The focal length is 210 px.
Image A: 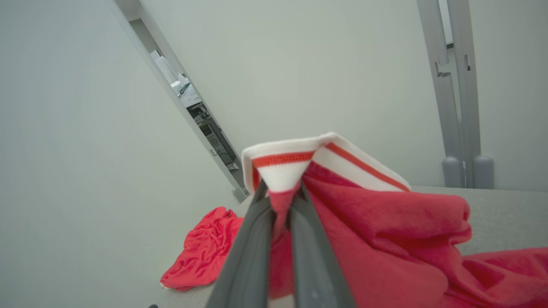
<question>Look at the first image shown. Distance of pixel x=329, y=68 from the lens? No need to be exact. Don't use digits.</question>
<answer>Six hundred six millimetres.</answer>
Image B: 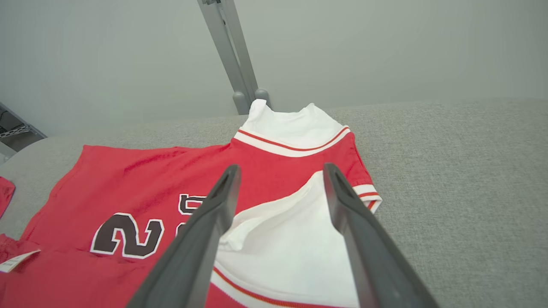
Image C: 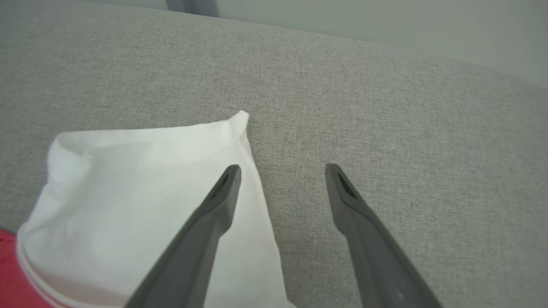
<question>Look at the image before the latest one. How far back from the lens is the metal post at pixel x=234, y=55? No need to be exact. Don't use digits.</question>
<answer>Five hundred forty-three millimetres.</answer>
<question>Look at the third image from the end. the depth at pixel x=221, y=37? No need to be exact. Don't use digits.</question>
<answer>Seven hundred fifty-eight millimetres.</answer>
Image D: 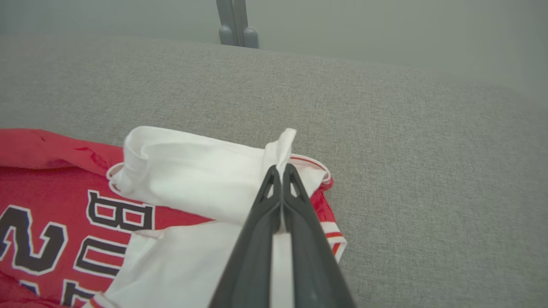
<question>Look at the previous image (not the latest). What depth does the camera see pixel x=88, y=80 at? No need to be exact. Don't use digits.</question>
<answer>One hundred forty-three millimetres.</answer>
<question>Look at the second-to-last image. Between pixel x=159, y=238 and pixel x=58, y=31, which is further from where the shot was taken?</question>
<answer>Pixel x=58, y=31.</answer>
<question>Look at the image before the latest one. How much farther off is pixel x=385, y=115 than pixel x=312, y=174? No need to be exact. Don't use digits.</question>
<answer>Twenty-four millimetres.</answer>
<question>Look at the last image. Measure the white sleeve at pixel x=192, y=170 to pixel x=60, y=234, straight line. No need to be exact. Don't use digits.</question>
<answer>One hundred thirty-eight millimetres.</answer>
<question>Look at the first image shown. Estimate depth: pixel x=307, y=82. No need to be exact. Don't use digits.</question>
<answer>Six hundred seventy-six millimetres.</answer>
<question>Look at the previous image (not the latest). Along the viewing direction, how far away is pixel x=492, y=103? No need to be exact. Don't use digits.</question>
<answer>One hundred ninety-one millimetres.</answer>
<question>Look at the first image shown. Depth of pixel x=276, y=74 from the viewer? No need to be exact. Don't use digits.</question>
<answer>Seven hundred twenty-three millimetres.</answer>
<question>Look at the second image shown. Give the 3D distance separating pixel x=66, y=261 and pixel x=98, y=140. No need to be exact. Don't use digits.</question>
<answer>Two hundred twenty-six millimetres.</answer>
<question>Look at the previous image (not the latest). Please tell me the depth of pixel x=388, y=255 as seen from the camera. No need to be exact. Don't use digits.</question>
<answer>Sixty-one millimetres.</answer>
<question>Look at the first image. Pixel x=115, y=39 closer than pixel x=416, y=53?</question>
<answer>Nope.</answer>
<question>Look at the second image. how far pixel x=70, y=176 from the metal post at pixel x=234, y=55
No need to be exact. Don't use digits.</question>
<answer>Four hundred twenty-two millimetres.</answer>
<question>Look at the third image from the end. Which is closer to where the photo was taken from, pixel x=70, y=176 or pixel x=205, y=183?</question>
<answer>Pixel x=205, y=183.</answer>
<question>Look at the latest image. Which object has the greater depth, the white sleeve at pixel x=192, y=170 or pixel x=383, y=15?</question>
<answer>Pixel x=383, y=15.</answer>
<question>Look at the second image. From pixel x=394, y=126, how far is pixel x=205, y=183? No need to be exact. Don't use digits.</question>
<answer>Two hundred forty-six millimetres.</answer>
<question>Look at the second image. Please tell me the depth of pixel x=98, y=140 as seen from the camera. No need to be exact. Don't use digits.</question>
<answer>Three hundred sixty-nine millimetres.</answer>
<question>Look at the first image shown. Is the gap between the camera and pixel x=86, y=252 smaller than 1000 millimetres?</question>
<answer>Yep.</answer>
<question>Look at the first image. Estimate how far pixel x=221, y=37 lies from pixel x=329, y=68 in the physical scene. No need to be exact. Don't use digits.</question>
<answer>Four hundred nineteen millimetres.</answer>
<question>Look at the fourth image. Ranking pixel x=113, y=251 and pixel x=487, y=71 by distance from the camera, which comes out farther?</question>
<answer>Pixel x=487, y=71.</answer>
